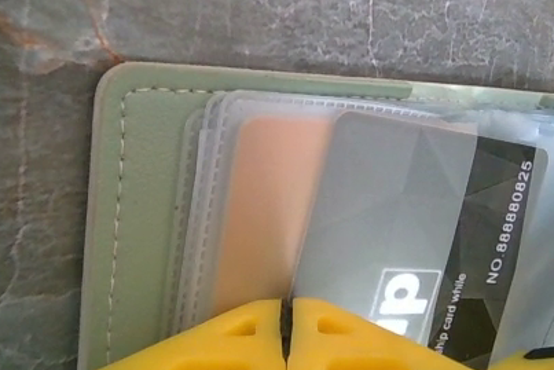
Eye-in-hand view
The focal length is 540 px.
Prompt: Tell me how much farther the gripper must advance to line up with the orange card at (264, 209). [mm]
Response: 7 mm

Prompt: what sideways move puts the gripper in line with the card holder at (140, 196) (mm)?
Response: 21 mm to the left

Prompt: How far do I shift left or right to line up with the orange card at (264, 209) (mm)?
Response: 4 mm to the left

